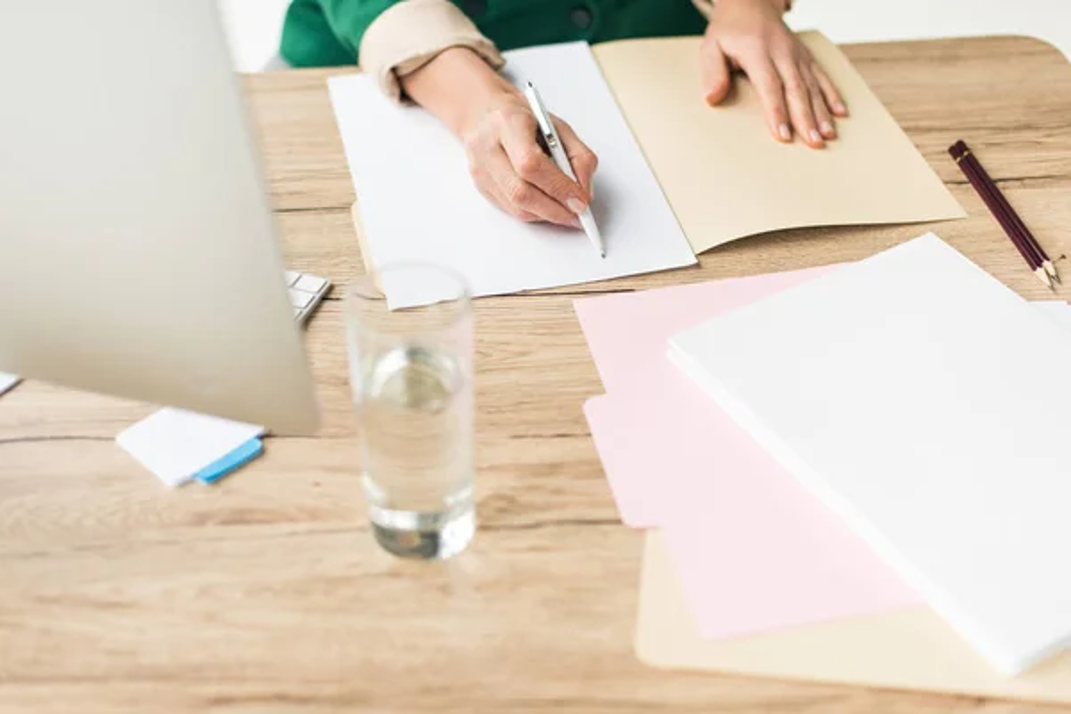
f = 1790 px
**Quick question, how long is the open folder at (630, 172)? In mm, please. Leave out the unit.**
395

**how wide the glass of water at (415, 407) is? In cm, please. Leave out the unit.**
6.2

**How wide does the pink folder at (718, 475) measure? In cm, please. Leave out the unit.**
21.7

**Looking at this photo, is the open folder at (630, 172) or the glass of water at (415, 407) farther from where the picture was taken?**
open folder

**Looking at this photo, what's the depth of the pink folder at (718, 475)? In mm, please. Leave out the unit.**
1022

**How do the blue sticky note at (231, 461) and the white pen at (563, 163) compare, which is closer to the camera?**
blue sticky note

